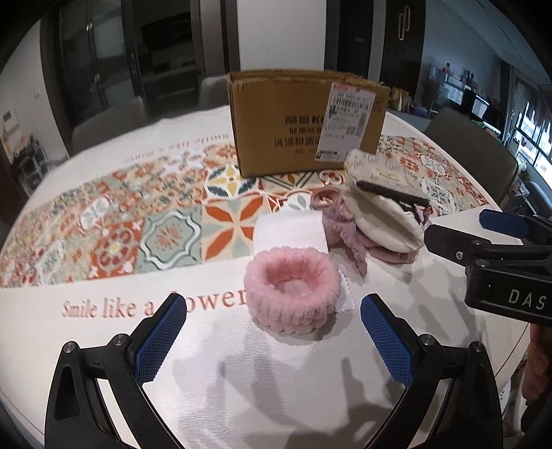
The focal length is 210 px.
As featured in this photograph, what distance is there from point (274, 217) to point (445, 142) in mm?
653

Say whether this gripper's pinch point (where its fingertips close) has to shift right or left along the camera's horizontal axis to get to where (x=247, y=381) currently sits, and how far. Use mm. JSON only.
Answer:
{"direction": "left", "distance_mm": 22}

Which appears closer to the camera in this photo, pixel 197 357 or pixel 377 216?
pixel 197 357

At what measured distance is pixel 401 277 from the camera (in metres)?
0.21

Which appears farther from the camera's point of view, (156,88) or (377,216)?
(156,88)

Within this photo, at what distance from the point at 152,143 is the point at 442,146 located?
86.2 cm

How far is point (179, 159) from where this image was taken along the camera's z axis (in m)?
0.37

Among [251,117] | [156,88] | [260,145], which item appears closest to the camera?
[251,117]

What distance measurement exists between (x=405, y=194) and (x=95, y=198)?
514mm

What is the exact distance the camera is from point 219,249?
0.23 meters

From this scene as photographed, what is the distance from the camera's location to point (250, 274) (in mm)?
160

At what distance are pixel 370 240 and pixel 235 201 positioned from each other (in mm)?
180

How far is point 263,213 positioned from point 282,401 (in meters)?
0.21

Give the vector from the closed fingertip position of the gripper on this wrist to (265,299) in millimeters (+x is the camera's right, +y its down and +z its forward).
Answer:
(-6, 12, 18)

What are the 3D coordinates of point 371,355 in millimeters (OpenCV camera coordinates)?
(90, 111, 156)

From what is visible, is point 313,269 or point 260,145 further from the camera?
point 260,145

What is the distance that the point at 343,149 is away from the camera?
0.30 m

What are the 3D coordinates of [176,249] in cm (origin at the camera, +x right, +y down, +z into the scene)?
(-11.6, 1.7, 23.5)

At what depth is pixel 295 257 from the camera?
0.17 m

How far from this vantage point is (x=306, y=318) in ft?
0.47

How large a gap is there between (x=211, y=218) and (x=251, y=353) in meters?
0.17

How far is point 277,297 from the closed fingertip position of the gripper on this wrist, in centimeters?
1.9

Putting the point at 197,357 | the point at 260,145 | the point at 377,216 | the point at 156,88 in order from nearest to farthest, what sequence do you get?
the point at 197,357, the point at 377,216, the point at 260,145, the point at 156,88

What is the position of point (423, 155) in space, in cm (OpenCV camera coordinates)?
(36.9, -19.5, 40.0)

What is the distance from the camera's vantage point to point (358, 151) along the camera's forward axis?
215 millimetres

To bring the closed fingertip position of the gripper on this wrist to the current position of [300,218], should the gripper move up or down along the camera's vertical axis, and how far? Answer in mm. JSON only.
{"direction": "up", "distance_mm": 53}

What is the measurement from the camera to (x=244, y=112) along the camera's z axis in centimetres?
23.2
